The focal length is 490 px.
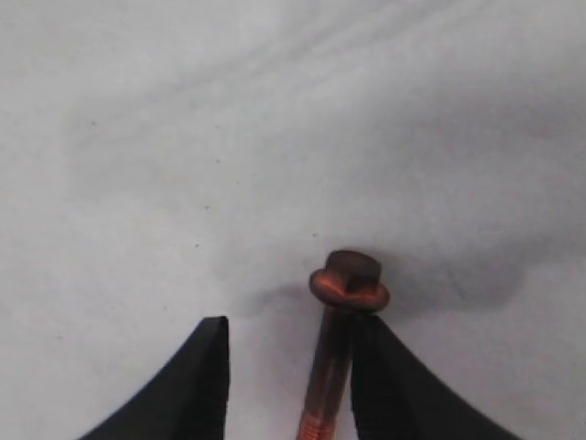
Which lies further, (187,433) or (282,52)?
(282,52)

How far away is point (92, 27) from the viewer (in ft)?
0.405

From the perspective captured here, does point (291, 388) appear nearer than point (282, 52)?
No

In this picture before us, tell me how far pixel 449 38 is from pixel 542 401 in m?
0.103

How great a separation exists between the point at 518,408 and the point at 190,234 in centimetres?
10.5

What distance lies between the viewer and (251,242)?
13.5 centimetres

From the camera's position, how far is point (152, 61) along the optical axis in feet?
0.409

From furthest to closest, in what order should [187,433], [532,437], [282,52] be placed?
1. [532,437]
2. [282,52]
3. [187,433]

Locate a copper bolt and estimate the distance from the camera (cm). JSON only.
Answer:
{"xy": [336, 349], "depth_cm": 13.2}

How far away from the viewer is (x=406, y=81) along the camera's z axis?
0.400 feet

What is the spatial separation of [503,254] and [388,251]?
0.030 meters

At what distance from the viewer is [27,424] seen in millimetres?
155

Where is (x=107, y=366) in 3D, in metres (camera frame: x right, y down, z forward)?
(-0.055, 0.043, 0.148)

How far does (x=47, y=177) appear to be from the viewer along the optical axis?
5.29 inches

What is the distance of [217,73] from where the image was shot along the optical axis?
4.90 inches

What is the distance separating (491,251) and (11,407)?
0.491 ft

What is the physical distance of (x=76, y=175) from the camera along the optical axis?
0.134 m

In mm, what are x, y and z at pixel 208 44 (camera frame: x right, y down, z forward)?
(-21, -45, 123)
